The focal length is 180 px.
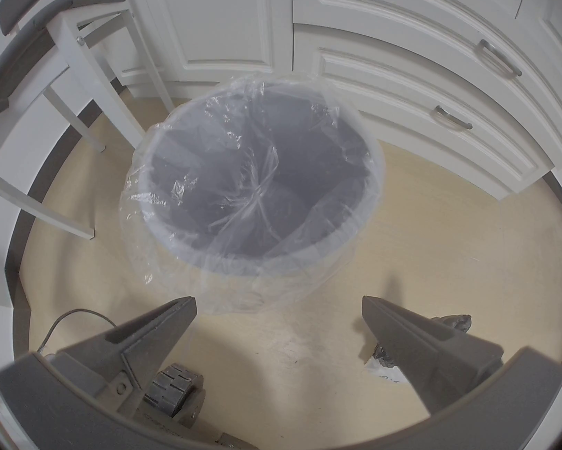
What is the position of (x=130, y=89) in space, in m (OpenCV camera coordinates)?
(-0.683, -0.600, 0.516)

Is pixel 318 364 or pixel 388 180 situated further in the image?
pixel 388 180

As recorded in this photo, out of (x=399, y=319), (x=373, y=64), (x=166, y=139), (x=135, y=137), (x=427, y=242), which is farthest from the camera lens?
(x=427, y=242)

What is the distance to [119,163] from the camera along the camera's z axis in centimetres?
44.0

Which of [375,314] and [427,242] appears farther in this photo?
[427,242]

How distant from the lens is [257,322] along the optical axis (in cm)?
31.7

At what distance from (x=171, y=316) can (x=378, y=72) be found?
0.485m

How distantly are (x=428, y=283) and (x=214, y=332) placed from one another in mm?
461

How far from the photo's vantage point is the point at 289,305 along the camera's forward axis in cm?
32.7

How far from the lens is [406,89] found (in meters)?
0.275

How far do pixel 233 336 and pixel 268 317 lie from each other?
78 millimetres

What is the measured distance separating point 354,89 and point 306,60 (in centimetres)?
13.1

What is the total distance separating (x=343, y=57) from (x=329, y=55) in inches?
1.21

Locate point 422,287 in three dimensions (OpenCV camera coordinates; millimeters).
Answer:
(309, 141, 325)

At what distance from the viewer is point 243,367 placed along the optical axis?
28.7 cm

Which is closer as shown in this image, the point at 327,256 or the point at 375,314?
the point at 375,314

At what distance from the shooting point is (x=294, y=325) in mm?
314

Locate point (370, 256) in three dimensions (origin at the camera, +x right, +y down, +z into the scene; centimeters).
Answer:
(18.6, 6.8, 35.1)

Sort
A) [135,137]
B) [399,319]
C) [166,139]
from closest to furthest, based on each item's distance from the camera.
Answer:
1. [399,319]
2. [166,139]
3. [135,137]

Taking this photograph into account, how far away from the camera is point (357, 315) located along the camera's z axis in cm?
31.6

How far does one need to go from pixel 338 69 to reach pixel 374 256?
0.414 m

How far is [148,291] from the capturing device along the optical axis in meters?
0.330

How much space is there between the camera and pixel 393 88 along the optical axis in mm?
290
